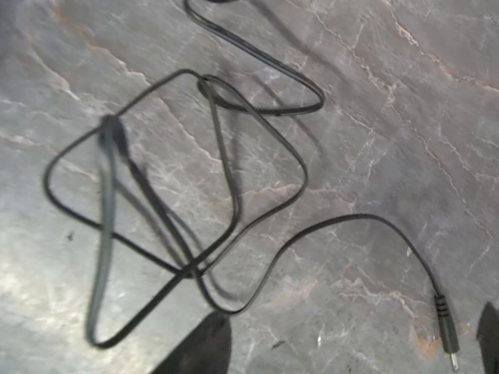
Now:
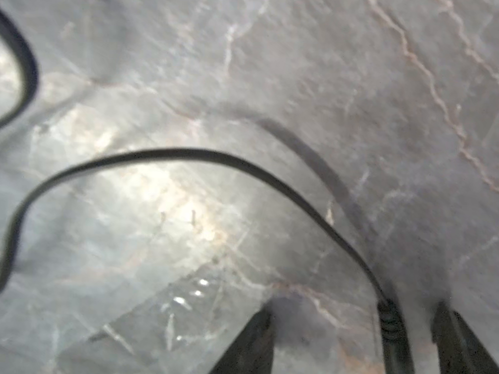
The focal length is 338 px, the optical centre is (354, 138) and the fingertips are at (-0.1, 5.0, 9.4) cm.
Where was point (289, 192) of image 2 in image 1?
[399, 232]
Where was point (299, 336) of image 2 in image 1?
[393, 327]
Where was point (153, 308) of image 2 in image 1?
[314, 317]
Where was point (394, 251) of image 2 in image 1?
[439, 265]
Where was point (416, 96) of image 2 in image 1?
[444, 186]
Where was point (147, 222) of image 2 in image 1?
[320, 261]
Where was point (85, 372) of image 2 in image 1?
out of view
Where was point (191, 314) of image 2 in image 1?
[335, 318]
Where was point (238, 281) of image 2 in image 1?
[363, 292]
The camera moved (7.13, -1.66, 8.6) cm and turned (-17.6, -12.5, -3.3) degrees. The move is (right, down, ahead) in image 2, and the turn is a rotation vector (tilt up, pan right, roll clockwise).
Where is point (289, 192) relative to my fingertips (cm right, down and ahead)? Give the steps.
Same point in image 1: (399, 232)
Lens distortion: small
Corrected for the turn = (399, 232) rotated by (17.6, 12.5, 3.3) degrees = (472, 132)
Disparity in x = 472 - 289 = 183 px
Pixels from centre = 472 - 354 = 118 px
Depth = (focal length * move right - pixels from centre * move ahead) / disparity = (338 * 7.13 - 118 * 8.6) / 183 = (2409.94 - 1014.8) / 183 = 1395.14 / 183 = 7.6 cm
Right of the camera = (x - centre x) * depth / focal length = (289 - 354) * 7.6 / 338 = -1.5 cm
Down from the camera = (y - centre y) * depth / focal length = (192 - 138) * 7.6 / 338 = 1.2 cm
From the fingertips = (right, down, depth) - fingertips = (-1.5, 1.2, 7.6) - (-0.1, 5.0, 9.4) = (-1.4, -3.8, -1.8) cm
Between the fingers? no
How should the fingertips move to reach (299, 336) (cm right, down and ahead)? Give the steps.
Same point in image 1: (393, 327)
Lens distortion: small
Corrected for the turn = (393, 327) rotated by (17.6, 12.5, 3.3) degrees = (455, 216)
Disparity in x = 455 - 299 = 156 px
Pixels from centre = 455 - 354 = 101 px
Depth = (focal length * move right - pixels from centre * move ahead) / disparity = (338 * 7.13 - 101 * 8.6) / 156 = (2409.94 - 868.6) / 156 = 1541.34 / 156 = 9.9 cm
Right of the camera ≈ -1.6 cm
Down from the camera ≈ 5.4 cm
From the fingertips = (right, down, depth) - fingertips = (-1.6, 5.4, 9.9) - (-0.1, 5.0, 9.4) = (-1.5, 0.4, 0.5) cm
Between the fingers? yes
